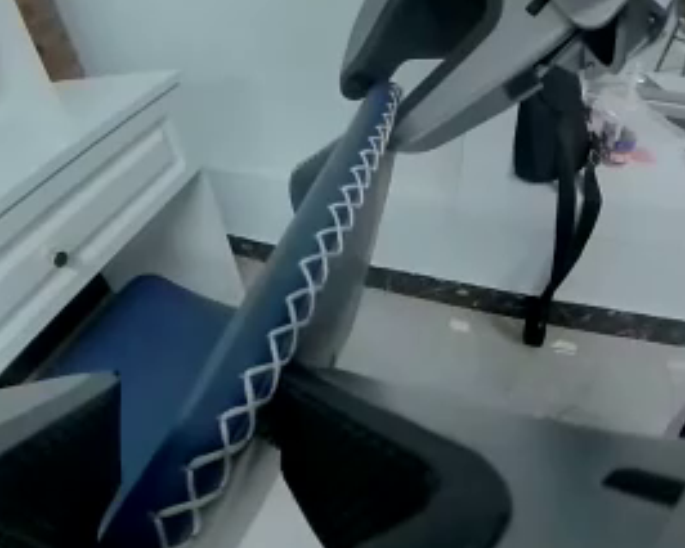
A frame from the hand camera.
Find the depth of the spot at (482, 132).
A: 504 millimeters
B: 753 millimeters
B
Find the depth of the spot at (181, 454).
A: 233 millimeters
B: 361 millimeters
C: 150 millimeters
D: 97 millimeters
D
Find the depth of the spot at (477, 310).
A: 778 millimeters
B: 1097 millimeters
B
Find the depth of the spot at (9, 412).
A: 93 millimeters
B: 43 millimeters
C: 29 millimeters
D: 63 millimeters
D
Find the depth of the spot at (189, 109).
A: 550 millimeters
B: 916 millimeters
B
Find the depth of the spot at (534, 171).
A: 3582 millimeters
B: 7608 millimeters
C: 1687 millimeters
D: 794 millimeters
D
Less than 660 millimeters from the camera: is that where the spot at (57, 155) is?
A: Yes
B: No
A
what is distance between the spot at (477, 310) and the spot at (189, 109)
A: 588 millimeters
B: 941 millimeters
B
